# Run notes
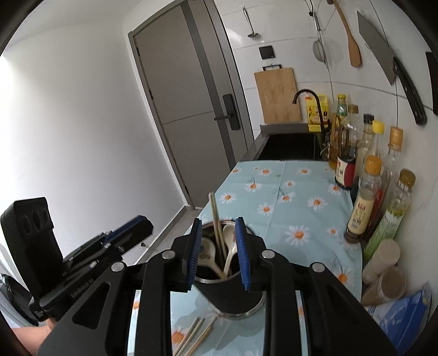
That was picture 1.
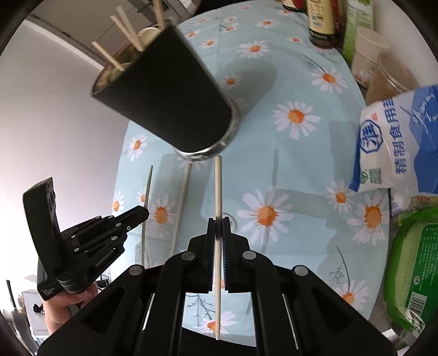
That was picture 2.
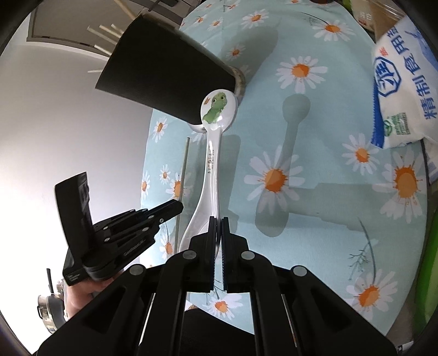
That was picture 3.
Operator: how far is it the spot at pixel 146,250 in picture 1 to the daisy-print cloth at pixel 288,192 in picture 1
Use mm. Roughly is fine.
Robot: 1538 millimeters.
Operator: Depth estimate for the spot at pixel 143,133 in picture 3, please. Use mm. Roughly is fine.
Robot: 1422 millimeters.
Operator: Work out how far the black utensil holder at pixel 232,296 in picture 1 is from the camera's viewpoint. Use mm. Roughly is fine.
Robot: 182 millimeters.
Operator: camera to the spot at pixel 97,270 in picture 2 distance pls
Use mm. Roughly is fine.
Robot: 112 millimeters.
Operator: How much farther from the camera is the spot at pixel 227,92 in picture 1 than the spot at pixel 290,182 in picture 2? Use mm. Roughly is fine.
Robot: 905 millimeters.
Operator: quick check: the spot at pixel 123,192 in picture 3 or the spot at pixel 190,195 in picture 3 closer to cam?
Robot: The spot at pixel 190,195 in picture 3.
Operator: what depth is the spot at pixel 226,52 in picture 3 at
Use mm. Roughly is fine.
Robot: 229 millimeters.
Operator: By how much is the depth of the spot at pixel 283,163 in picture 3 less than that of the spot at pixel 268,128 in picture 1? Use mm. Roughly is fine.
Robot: 905 millimeters.
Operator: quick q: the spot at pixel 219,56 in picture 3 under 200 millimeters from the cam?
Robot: No.
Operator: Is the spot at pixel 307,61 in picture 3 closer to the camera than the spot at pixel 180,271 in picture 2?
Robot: No.
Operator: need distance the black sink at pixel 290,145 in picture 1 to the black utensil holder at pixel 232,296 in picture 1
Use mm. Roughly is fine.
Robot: 1003 millimeters.
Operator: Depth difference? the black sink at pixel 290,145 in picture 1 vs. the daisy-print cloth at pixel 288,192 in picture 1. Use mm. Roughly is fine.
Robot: 491 millimeters.
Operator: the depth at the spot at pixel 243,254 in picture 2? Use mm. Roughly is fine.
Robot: 80 millimeters.
